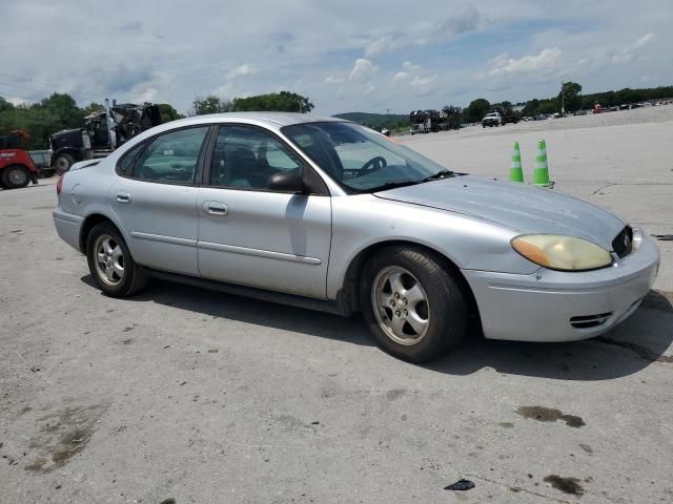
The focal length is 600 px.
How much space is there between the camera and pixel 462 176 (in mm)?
4488

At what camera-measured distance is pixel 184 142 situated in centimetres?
468

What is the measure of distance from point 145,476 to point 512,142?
79.6ft

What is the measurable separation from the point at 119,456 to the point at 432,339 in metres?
1.74

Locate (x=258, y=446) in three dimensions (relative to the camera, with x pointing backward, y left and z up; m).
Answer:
(-2.82, 0.37, -0.92)

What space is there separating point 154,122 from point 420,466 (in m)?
25.4

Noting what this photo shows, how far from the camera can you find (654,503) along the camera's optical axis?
88.5 inches

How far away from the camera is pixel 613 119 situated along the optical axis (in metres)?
40.4

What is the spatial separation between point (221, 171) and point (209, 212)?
1.05ft

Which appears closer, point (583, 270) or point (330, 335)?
point (583, 270)

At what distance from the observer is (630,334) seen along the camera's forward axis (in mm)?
3805

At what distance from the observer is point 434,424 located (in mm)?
2906

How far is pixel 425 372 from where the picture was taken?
3.47 m

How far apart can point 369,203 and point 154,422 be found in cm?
174

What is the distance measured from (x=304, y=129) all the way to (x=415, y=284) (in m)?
1.50

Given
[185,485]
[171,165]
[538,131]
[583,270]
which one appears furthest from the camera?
[538,131]

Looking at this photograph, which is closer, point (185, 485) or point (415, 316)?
point (185, 485)

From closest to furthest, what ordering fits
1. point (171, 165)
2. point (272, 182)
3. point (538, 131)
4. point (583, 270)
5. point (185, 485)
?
1. point (185, 485)
2. point (583, 270)
3. point (272, 182)
4. point (171, 165)
5. point (538, 131)

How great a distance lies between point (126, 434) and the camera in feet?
9.84

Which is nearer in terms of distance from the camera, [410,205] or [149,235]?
[410,205]

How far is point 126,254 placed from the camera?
5031 millimetres

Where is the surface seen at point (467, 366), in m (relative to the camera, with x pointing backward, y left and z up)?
(-3.51, -0.77, -0.68)

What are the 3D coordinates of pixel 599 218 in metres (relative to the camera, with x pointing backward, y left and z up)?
(-3.79, -1.67, 0.21)
